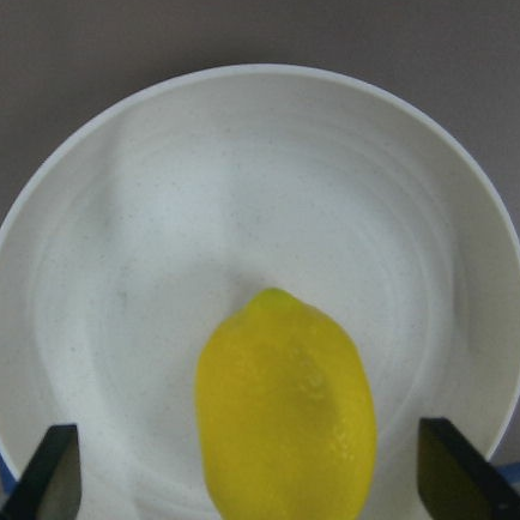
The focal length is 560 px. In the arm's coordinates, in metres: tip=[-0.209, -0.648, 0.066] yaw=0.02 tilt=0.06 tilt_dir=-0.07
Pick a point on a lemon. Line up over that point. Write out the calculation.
Lemon: at (285, 411)
Spot straight below the gripper: (238, 411)
Error right in the picture ≈ 0.013 m
Error up in the picture ≈ 0.003 m
Picture right, in the arm's axes = (cos(yaw), sin(yaw)) = (cos(0.02), sin(0.02)) = (1.000, 0.020)
Picture up, in the arm's axes = (-sin(yaw), cos(yaw)) = (-0.020, 1.000)
Move = error right × picture right + error up × picture up = 0.013 × (1.000, 0.020) + 0.003 × (-0.020, 1.000) = (0.013, 0.003) m
Goal = tip + move = (-0.209, -0.648) + (0.013, 0.003) = (-0.196, -0.645) m
Length of the move = √(0.013² + 0.003²) = 0.013 m
Lined up before moving (within 0.02 m)? 0.013 < 0.02, so yes
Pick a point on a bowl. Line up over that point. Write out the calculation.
Bowl: at (227, 183)
Spot straight below the gripper: (238, 411)
Error right in the picture ≈ 0.001 m
Error up in the picture ≈ 0.070 m
Picture right, in the arm's axes = (cos(yaw), sin(yaw)) = (cos(0.02), sin(0.02)) = (1.000, 0.020)
Picture up, in the arm's axes = (-sin(yaw), cos(yaw)) = (-0.020, 1.000)
Move = error right × picture right + error up × picture up = 0.001 × (1.000, 0.020) + 0.070 × (-0.020, 1.000) = (0.000, 0.070) m
Goal = tip + move = (-0.209, -0.648) + (0.000, 0.070) = (-0.209, -0.578) m
Length of the move = √(0.000² + 0.070²) = 0.070 m
Lined up before moving (within 0.02 m)? 0.070 ≥ 0.02, so no
